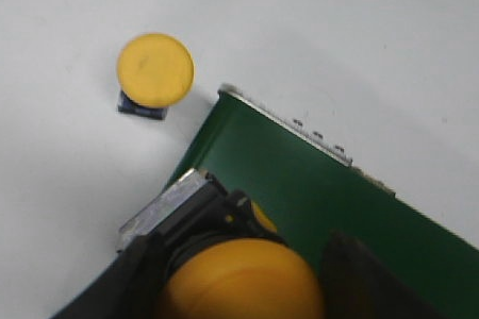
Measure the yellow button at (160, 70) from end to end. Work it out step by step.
Physical span ≈ 3.8 cm
Edge pixels: (117, 70), (194, 70)
Span in the image = 194 - 117 = 77 px
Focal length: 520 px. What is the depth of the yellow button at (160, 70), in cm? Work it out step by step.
Depth = focal length × physical span / span in the image = 520 × 3.8 / 77 = 25.7 cm
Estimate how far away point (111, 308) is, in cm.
8.7
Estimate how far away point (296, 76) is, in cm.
35.4
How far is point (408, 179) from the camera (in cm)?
37.1
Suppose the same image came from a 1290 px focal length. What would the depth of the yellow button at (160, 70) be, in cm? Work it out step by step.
Depth = focal length × physical span / span in the image = 1290 × 3.8 / 77 = 63.7 cm
